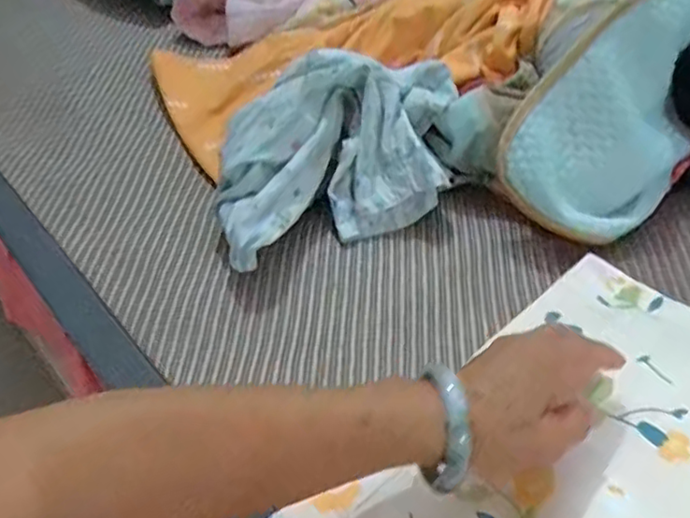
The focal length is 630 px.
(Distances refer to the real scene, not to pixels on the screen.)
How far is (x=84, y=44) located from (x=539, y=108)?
108.4 cm

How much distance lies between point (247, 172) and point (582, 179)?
0.965 ft

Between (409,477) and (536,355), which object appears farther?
(409,477)

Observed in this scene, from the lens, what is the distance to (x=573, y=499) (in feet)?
1.24

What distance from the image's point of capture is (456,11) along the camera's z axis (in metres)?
0.67

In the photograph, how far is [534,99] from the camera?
0.54 meters

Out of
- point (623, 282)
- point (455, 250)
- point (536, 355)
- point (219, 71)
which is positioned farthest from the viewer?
point (219, 71)

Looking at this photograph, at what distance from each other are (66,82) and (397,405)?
128.6cm

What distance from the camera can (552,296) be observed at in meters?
0.52

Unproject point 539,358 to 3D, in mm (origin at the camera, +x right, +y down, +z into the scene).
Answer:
(112, 57, 363)

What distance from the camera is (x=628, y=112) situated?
544 millimetres

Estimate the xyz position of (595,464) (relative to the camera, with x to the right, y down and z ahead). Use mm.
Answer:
(155, 128, 393)

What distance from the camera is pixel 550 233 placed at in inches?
22.67

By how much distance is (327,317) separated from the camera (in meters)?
0.53

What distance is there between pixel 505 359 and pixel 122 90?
3.880 feet

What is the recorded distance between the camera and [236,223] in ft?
1.77

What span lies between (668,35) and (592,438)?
0.37 meters

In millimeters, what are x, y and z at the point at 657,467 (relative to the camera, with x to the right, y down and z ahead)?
(192, 128, 388)

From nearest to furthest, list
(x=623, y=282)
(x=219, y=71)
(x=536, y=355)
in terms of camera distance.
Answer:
(x=536, y=355)
(x=623, y=282)
(x=219, y=71)

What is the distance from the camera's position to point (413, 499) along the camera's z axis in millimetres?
396

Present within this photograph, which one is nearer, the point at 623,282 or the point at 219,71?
the point at 623,282

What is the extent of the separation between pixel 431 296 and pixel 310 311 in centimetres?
10.4

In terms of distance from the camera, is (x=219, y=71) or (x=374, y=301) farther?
(x=219, y=71)
